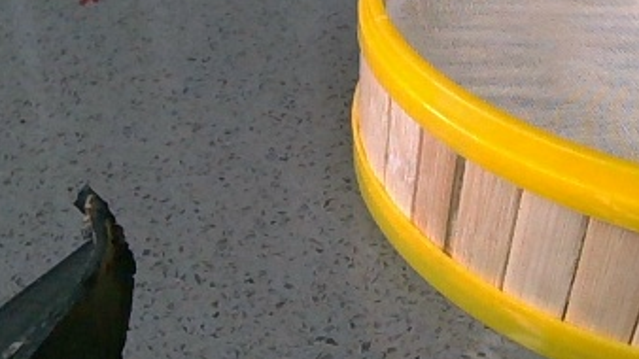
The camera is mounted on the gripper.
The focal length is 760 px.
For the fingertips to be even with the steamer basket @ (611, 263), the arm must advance 0.064 m.
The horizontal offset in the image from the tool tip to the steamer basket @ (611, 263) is 0.050 m right.
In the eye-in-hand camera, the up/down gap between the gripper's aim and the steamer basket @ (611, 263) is 0.060 m down.
